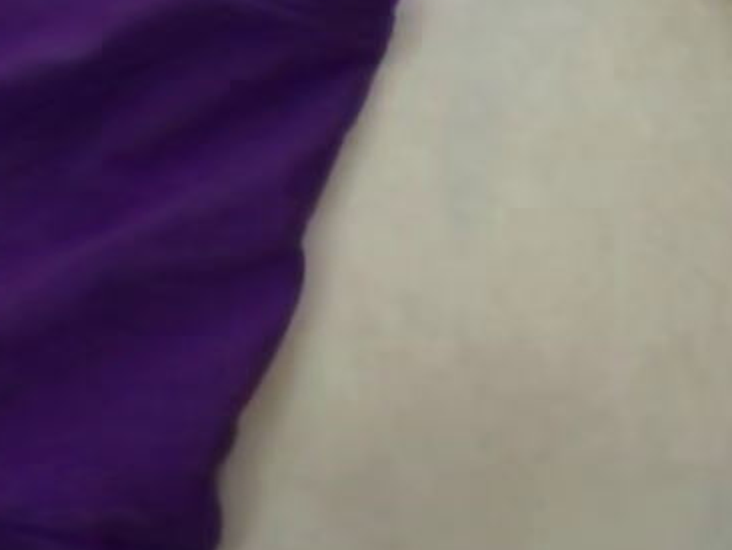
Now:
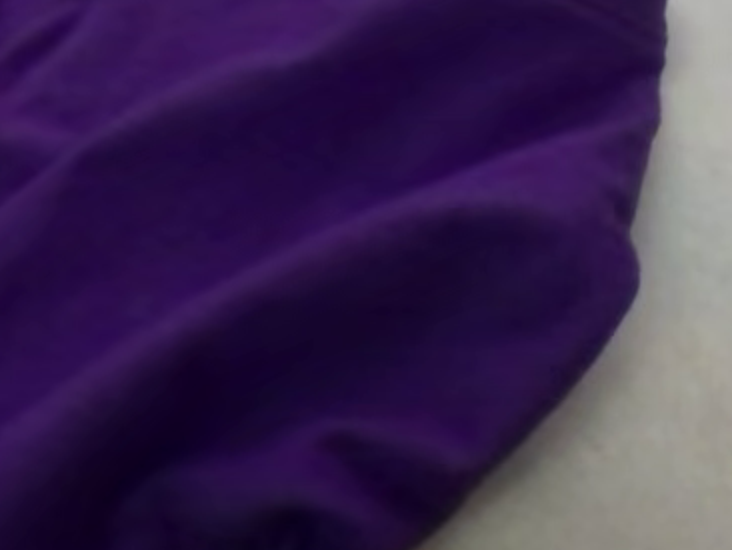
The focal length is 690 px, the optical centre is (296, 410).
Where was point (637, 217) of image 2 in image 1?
[336, 174]
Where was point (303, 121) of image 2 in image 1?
[91, 106]
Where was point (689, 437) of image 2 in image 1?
[350, 335]
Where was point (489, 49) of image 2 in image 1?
[235, 49]
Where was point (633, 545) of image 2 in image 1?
[298, 406]
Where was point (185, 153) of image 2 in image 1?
[11, 128]
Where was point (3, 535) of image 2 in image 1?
out of view
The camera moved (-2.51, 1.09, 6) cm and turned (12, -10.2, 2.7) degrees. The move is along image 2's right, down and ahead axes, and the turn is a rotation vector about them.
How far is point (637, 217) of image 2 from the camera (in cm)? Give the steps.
In image 1: (336, 174)
Lens distortion: too large to triangulate
Depth ≈ 11.5 cm
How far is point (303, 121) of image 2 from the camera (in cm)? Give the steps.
In image 1: (91, 106)
Lens distortion: too large to triangulate
Depth ≈ 11.1 cm
